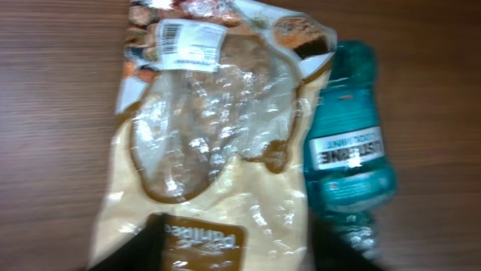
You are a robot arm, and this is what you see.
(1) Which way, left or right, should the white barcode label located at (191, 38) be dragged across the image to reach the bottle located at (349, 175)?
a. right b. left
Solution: a
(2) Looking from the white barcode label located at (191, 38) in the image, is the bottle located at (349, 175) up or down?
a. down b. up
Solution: a
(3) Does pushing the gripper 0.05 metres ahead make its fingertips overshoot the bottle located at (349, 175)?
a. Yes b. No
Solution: b
